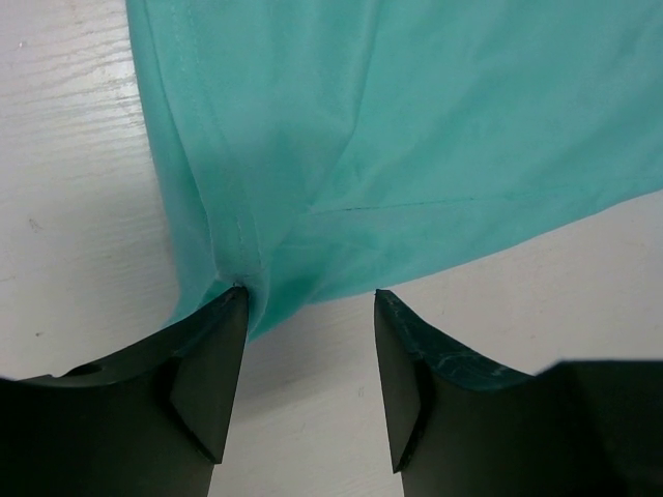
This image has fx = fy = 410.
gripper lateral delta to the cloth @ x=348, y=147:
Right 0.017 meters.
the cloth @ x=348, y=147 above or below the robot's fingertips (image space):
Above.
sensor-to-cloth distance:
0.201 meters.
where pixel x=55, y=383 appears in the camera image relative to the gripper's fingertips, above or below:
Below.
